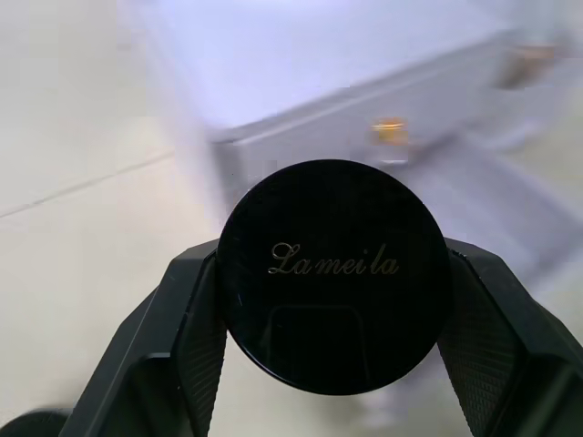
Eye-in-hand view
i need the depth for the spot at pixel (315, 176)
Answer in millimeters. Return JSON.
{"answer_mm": 77}

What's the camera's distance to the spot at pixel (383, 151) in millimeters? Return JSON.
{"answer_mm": 181}

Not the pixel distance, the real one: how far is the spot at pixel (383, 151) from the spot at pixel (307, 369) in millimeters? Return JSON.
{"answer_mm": 133}

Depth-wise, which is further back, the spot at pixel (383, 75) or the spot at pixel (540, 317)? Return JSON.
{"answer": "spot at pixel (383, 75)"}

